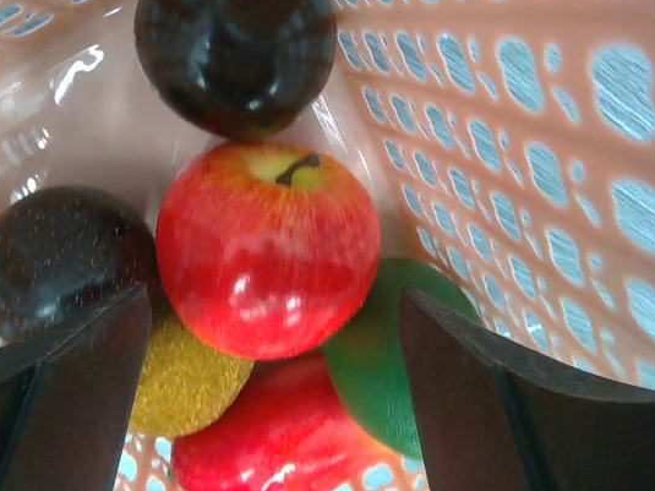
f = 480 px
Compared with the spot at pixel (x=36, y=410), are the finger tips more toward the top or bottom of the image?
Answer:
Top
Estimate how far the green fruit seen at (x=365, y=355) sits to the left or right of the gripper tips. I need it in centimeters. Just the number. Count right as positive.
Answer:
3.3
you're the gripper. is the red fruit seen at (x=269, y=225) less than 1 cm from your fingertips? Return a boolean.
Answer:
False
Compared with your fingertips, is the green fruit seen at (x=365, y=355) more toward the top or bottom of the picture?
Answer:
Bottom
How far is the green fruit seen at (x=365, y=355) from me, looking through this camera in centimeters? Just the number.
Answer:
17.5
